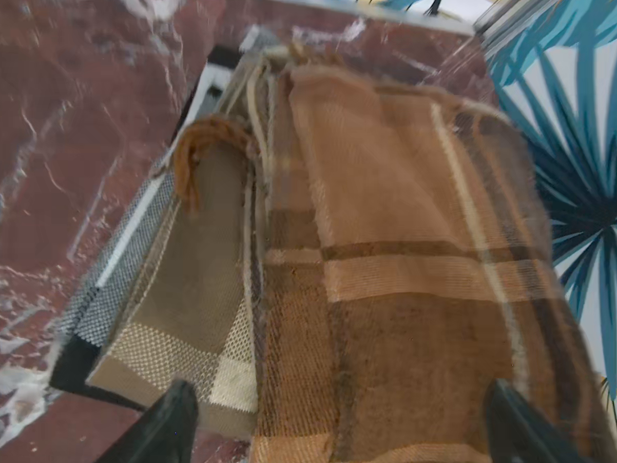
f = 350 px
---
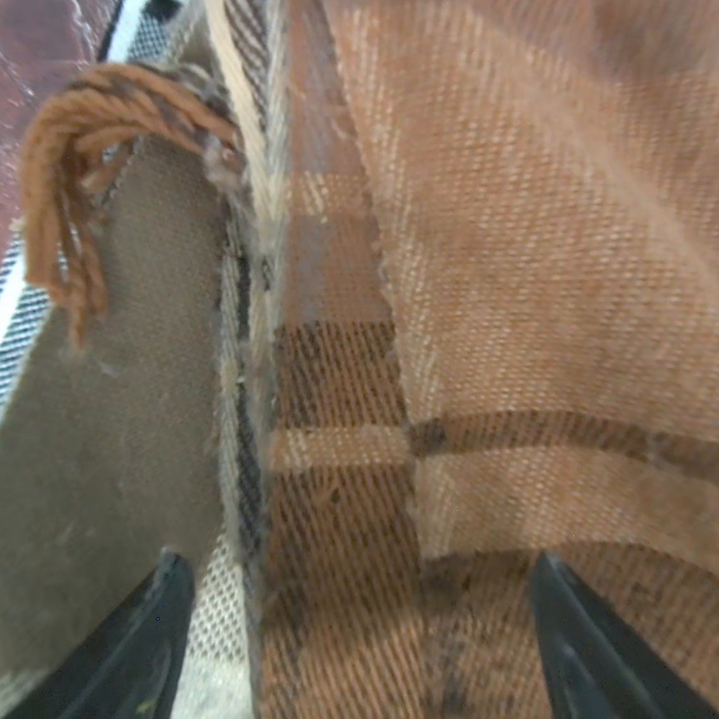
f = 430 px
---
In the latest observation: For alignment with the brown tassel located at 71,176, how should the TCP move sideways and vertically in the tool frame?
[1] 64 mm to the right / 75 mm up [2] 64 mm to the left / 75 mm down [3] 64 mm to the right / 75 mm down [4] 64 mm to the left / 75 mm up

[4]

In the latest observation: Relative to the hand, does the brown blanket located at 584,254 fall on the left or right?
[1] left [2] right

[2]

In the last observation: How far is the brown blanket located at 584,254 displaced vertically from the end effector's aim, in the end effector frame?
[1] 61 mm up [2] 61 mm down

[1]

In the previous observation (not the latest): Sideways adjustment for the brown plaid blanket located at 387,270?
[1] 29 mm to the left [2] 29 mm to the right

[2]

